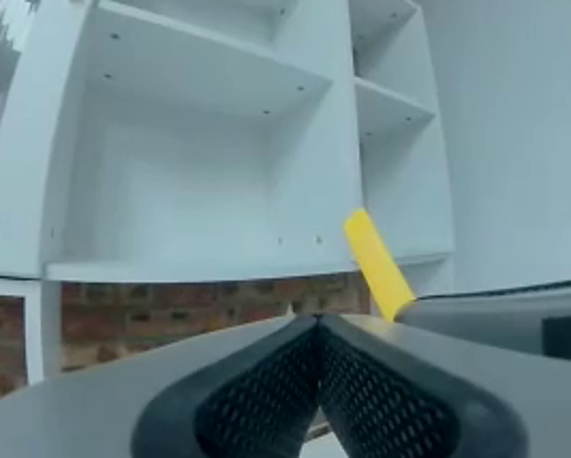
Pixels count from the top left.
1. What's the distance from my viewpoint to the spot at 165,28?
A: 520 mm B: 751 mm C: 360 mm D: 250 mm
C
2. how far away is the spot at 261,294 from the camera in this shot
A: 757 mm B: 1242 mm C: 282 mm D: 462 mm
A
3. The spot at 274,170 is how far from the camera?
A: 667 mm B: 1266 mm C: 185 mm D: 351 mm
A
